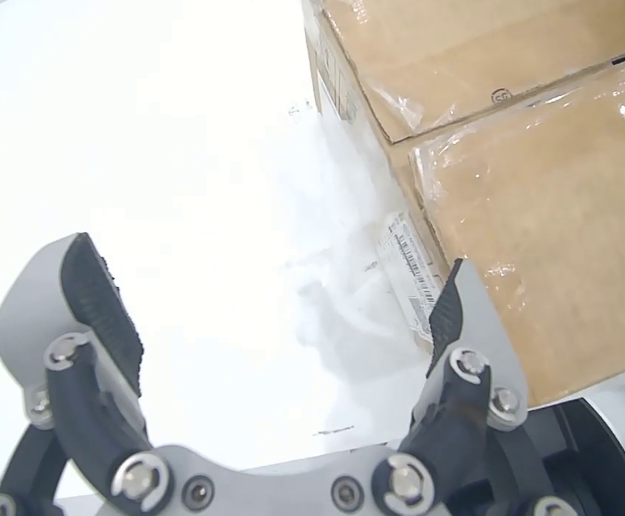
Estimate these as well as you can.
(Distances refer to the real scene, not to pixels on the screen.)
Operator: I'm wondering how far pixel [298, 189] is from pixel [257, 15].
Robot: 195 mm
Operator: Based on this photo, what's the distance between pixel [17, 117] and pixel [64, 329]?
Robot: 433 mm
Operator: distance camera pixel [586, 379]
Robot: 152 mm
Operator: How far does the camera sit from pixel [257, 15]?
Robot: 349 mm
